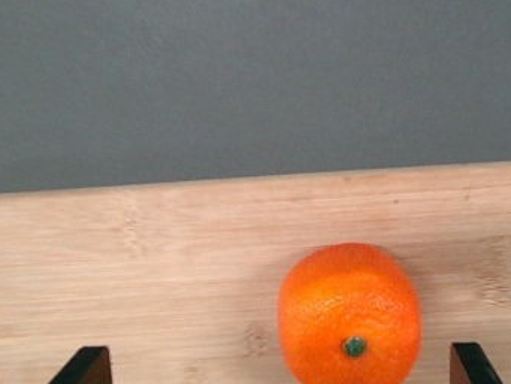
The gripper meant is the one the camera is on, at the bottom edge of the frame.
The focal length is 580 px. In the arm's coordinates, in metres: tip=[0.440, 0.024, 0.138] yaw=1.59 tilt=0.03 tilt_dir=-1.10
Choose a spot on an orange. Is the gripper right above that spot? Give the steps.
Orange: at (350, 313)
Where the gripper would land: (301, 288)
Gap right in the image ≈ 0.021 m
Gap up in the image ≈ -0.008 m
Image right, in the arm's axes = (cos(yaw), sin(yaw)) = (cos(1.59), sin(1.59)) = (-0.019, 1.000)
Image up, in the arm's axes = (-sin(yaw), cos(yaw)) = (-1.000, -0.019)
Move = gap right · image right + gap up · image up = 0.021 · (-0.019, 1.000) + (-0.008) · (-1.000, -0.019) = (0.008, 0.021) m
New position = tip + move = (0.440, 0.024) + (0.008, 0.021) = (0.448, 0.045) m
Distance to move = √(0.008² + 0.021²) = 0.022 m
Lined up (within 0.02 m)? 0.022 ≥ 0.02, so no
